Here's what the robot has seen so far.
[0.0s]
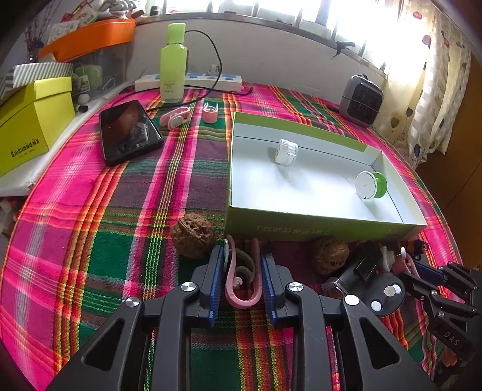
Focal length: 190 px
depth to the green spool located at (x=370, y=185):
174 mm
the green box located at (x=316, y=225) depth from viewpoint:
122 mm
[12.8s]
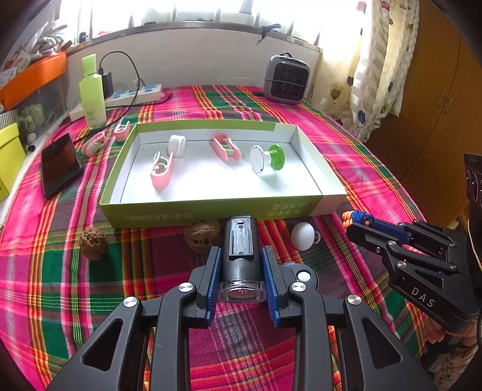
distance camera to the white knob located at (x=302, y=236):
155 mm
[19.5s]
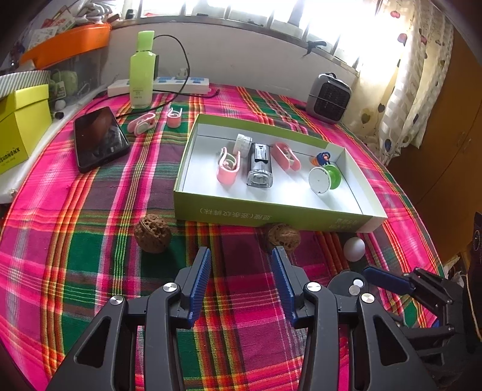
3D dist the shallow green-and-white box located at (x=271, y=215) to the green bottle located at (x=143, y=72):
319 mm
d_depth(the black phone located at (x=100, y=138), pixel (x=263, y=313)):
65 mm
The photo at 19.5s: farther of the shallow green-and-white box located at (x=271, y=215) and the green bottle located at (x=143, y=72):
The green bottle
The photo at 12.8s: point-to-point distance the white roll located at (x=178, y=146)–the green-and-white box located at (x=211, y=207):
107 mm
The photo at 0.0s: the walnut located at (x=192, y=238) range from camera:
110 mm
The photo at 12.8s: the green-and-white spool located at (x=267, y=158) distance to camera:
206 mm
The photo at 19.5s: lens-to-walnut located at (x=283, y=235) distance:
143 mm
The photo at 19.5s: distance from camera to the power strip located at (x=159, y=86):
329 mm
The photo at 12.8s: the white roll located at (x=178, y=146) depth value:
208 mm
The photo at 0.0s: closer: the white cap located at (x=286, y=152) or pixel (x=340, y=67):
The white cap located at (x=286, y=152)
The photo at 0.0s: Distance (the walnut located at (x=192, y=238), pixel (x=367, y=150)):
276 mm
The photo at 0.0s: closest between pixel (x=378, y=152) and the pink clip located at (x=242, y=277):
The pink clip located at (x=242, y=277)
